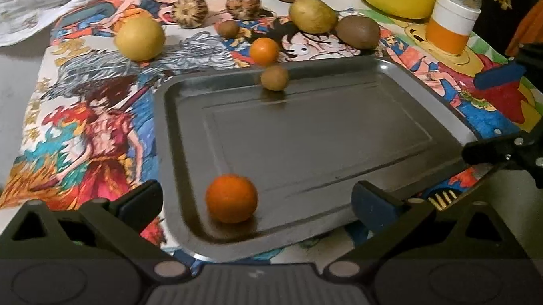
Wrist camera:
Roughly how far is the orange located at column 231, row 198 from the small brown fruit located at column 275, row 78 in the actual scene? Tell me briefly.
The distance is about 6 inches.
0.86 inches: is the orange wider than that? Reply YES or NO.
YES
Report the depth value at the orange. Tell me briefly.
The orange sits about 7 inches away.
